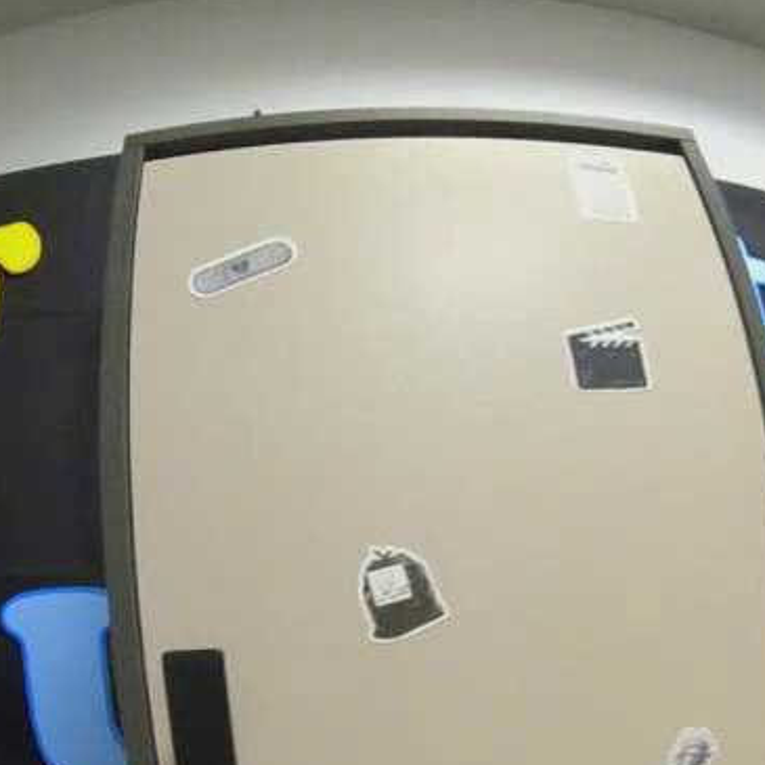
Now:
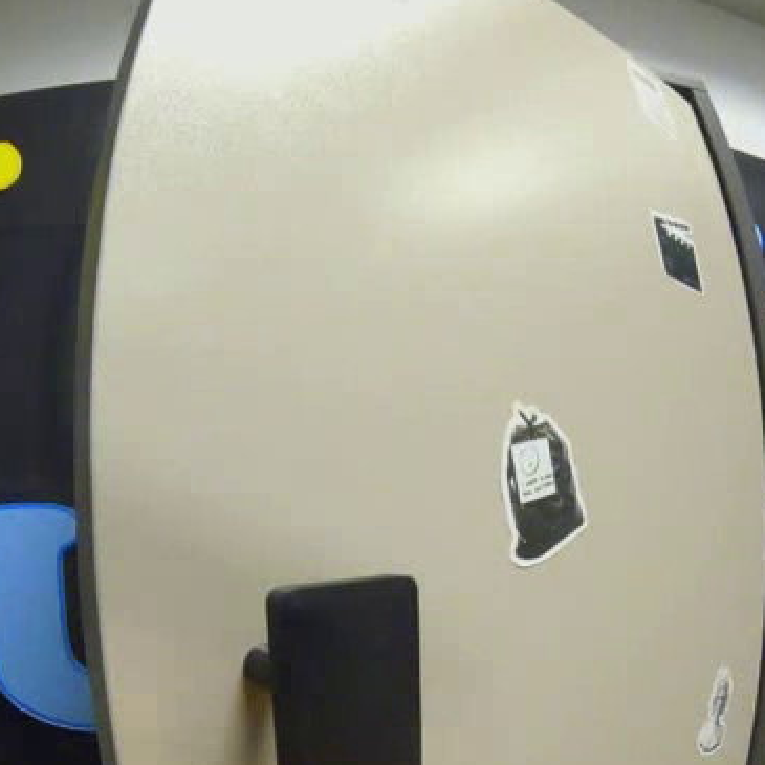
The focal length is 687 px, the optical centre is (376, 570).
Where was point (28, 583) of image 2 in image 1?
[71, 665]
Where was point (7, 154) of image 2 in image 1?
[25, 234]
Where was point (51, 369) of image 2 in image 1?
[83, 457]
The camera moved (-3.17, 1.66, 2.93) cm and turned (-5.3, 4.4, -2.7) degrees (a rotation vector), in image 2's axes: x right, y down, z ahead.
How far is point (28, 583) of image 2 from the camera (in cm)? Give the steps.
In image 1: (71, 665)
Lens distortion: too large to triangulate
Depth ≈ 66.6 cm
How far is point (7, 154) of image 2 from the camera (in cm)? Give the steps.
In image 1: (25, 234)
Lens distortion: too large to triangulate
Depth ≈ 62.1 cm
